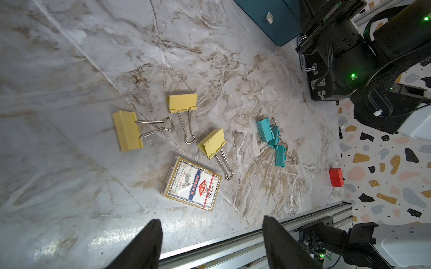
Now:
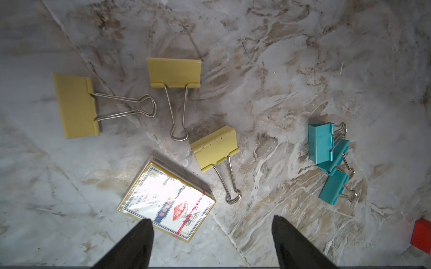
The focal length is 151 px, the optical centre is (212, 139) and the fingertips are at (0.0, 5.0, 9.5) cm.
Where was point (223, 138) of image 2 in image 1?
[217, 134]
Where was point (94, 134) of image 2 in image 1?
[140, 147]
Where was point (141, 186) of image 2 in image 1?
[177, 175]
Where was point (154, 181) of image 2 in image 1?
[184, 170]
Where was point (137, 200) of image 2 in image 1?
[176, 185]
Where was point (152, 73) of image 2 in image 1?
[171, 104]
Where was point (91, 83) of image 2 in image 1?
[135, 115]
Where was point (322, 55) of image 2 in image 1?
[251, 84]
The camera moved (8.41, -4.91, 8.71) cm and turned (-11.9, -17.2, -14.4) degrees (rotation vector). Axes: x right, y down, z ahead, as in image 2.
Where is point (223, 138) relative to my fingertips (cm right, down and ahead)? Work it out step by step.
Match in image 1: (217, 134)
Lens distortion: small
Without the rotation = (217, 134) rotated by (11.9, 17.2, 14.4) degrees = (270, 108)
Shift in x = 270 - 223 = 47 px
Pixels from centre = 270 - 212 = 58 px
Depth = (focal length * move right - pixels from centre * move ahead) / shift = (151 * 8.41 - 58 * 8.71) / 47 = (1269.91 - 505.18) / 47 = 764.73 / 47 = 16.3 cm
Right of the camera = (x - centre x) * depth / focal length = (223 - 212) * 16.3 / 151 = 1.2 cm
Down from the camera = (y - centre y) * depth / focal length = (138 - 139) * 16.3 / 151 = -0.1 cm
From the fingertips = (right, down, depth) - fingertips = (1.2, -0.1, 16.3) - (0.0, 5.0, 9.5) = (1.2, -5.1, 6.8) cm
Would closing now pinch that exact spot? no
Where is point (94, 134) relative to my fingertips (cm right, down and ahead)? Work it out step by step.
Match in image 1: (140, 147)
Lens distortion: small
Without the rotation = (140, 147) rotated by (11.9, 17.2, 14.4) degrees = (193, 105)
Shift in x = 193 - 94 = 99 px
Pixels from centre = 193 - 212 = -19 px
Depth = (focal length * move right - pixels from centre * move ahead) / shift = (151 * 8.41 - (-19) * 8.71) / 99 = (1269.91 - (-165.49)) / 99 = 1435.4 / 99 = 14.5 cm
Right of the camera = (x - centre x) * depth / focal length = (94 - 212) * 14.5 / 151 = -11.3 cm
Down from the camera = (y - centre y) * depth / focal length = (134 - 139) * 14.5 / 151 = -0.5 cm
From the fingertips = (right, down, depth) - fingertips = (-11.3, -0.5, 14.5) - (0.0, 5.0, 9.5) = (-11.3, -5.5, 5.0) cm
Would closing now pinch that exact spot? no
